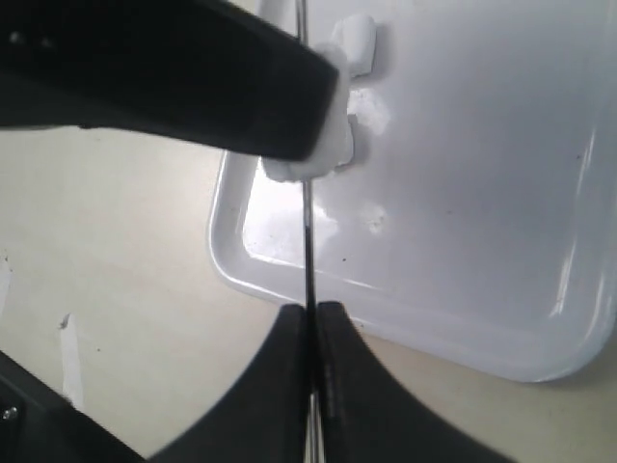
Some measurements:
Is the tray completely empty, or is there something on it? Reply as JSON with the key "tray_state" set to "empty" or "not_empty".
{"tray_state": "not_empty"}
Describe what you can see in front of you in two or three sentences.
A shallow white tray with rounded corners rests on a pale beige surface, with small, soft-looking white pieces near its upper left side. Black gripper parts come in from the upper left and bottom, and a thin dark rod runs down through the view, passing by or through a white lump. At the left there are a few pale strips on the surface.
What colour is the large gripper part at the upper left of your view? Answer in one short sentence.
The gripper part at the upper left is black.
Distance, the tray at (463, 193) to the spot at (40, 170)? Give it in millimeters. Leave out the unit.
356
